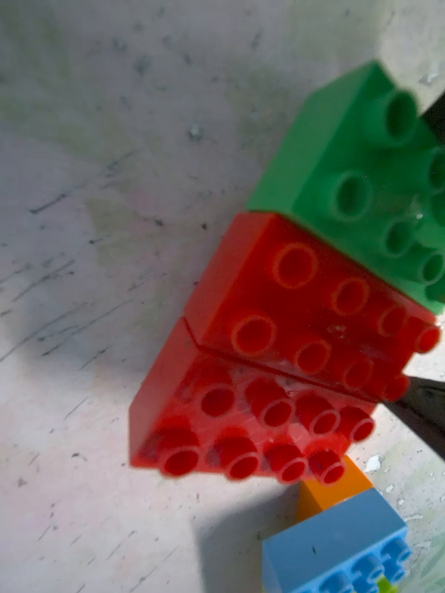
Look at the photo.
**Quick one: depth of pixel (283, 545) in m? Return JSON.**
{"estimate_m": 0.117}

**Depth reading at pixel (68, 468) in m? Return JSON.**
{"estimate_m": 0.102}

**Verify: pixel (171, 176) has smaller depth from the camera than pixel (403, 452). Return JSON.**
{"estimate": true}

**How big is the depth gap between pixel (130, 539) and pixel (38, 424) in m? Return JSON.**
{"estimate_m": 0.034}

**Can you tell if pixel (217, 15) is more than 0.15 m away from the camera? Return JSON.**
{"estimate": false}

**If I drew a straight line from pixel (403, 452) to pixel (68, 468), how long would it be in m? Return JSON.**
{"estimate_m": 0.199}

